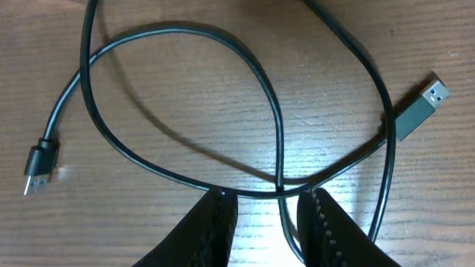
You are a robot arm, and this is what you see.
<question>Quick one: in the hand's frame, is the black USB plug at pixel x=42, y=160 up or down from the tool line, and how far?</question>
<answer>Down 4.8 cm.</answer>
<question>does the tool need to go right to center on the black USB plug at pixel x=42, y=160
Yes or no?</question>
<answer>No.</answer>
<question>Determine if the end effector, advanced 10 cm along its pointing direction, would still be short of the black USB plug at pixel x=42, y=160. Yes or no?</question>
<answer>No.</answer>
